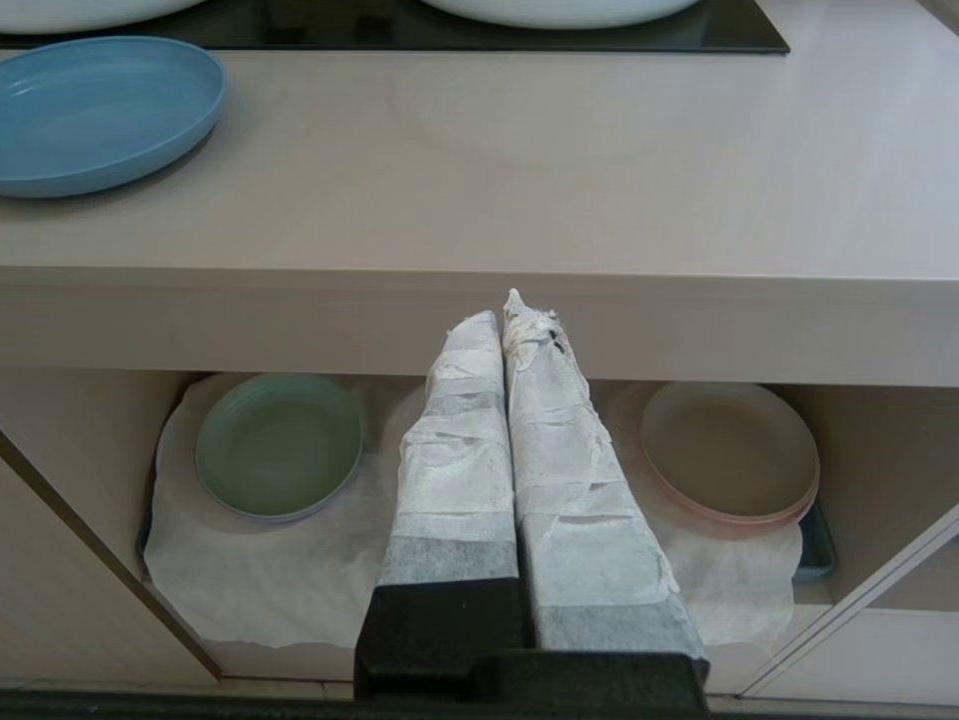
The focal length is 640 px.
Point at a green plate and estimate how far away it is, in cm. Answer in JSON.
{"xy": [279, 438], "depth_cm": 76.5}
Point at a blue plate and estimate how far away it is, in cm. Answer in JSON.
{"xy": [88, 111], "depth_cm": 44.2}
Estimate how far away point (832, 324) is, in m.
0.350
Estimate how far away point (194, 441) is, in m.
0.754
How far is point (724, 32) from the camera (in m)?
0.513
